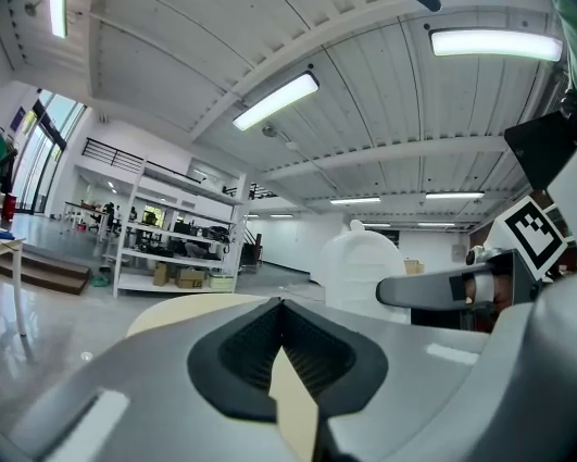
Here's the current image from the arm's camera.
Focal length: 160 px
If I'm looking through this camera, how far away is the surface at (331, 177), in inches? Roughly 143.2 in
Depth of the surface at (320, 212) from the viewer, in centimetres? Roughly 551.4 cm
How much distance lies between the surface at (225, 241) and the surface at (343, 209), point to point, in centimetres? Roughly 398.8 cm
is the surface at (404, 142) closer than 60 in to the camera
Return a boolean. False
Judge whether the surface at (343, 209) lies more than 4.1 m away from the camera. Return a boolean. True
